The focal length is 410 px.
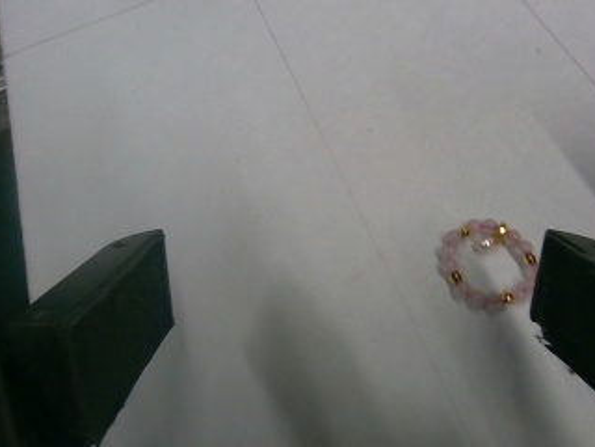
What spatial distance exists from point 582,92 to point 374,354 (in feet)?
0.37

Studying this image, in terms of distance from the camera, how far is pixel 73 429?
6.2 centimetres

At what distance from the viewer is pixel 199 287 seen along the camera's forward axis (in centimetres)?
12.6

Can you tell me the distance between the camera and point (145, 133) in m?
0.15

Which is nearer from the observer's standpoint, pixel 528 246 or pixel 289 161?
pixel 528 246

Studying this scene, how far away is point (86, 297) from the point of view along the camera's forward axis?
67 millimetres

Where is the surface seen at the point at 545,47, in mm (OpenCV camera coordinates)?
(89, -63, 139)

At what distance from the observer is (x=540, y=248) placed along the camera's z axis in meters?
0.12

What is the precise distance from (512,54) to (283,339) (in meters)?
0.13

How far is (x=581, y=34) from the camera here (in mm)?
140

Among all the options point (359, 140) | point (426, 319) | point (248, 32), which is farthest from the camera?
point (248, 32)

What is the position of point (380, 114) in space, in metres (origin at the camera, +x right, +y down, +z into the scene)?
(0.029, -0.038, 0.139)

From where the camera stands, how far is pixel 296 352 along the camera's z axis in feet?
0.38

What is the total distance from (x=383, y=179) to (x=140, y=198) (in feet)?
0.27

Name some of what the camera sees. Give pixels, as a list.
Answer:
- bead ring (488, 267)

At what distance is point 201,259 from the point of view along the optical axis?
0.13 m

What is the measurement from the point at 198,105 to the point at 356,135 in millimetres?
60

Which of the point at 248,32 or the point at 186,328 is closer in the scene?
the point at 186,328
